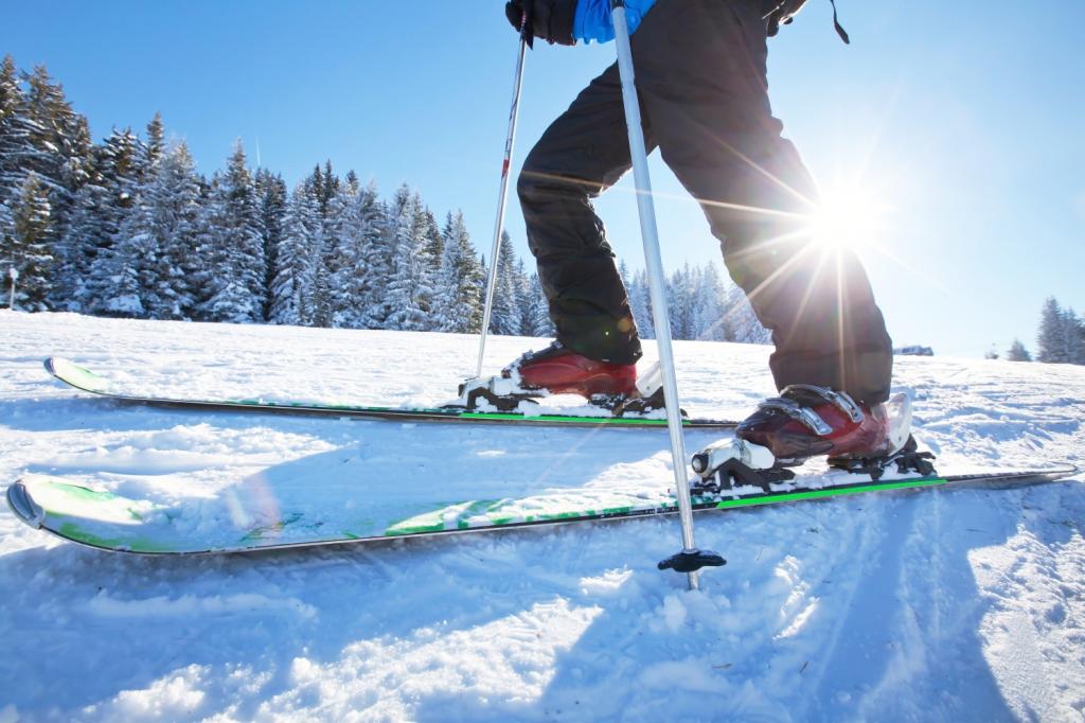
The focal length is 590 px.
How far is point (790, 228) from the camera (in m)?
0.97
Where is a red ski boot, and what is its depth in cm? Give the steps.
Pixel: (825, 425)
Endpoints: (739, 425), (910, 425)
Size in the image = 910 - 739 = 171 px
Physical size ~ 27.7 cm
Depth = focal length * physical size / size in the image = 590 * 27.7 / 171 = 95.6 cm
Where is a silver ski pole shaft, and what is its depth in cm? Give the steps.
Pixel: (501, 206)
Endpoints: (479, 374), (525, 19)
Size in the image = sqrt((525 - 479)**2 + (374 - 19)**2) = 358 px
Physical size ~ 102.0 cm
Depth = focal length * physical size / size in the image = 590 * 102.0 / 358 = 168.1 cm
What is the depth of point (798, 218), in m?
0.98
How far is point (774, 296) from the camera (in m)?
1.01
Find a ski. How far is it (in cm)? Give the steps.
Pixel: (409, 518)
Endpoints: (21, 518), (1070, 473)
Size in the image = sqrt((1070 - 21)**2 + (518 - 473)**2) = 1050 px
Physical size ~ 130.7 cm
Depth = focal length * physical size / size in the image = 590 * 130.7 / 1050 = 73.4 cm
